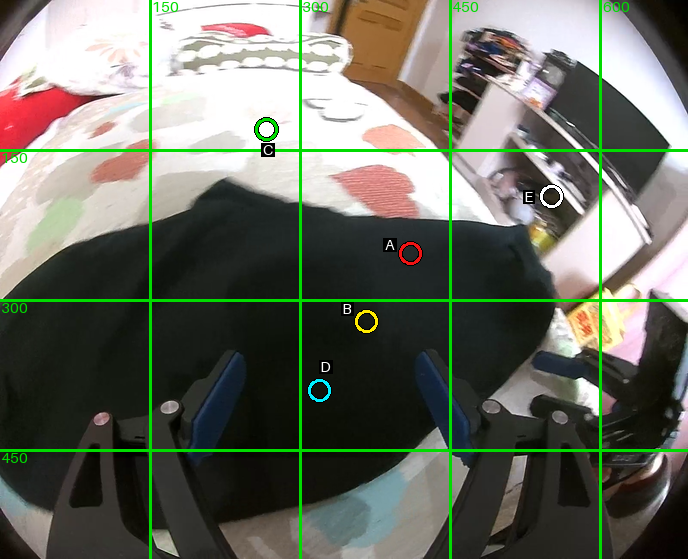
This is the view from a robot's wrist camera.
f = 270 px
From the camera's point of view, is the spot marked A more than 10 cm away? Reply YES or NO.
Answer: YES
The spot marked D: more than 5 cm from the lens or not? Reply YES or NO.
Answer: YES
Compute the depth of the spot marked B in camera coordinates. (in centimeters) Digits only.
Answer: 16.3
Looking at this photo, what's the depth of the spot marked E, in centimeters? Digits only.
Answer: 107.7
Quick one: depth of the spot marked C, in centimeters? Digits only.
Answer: 29.2
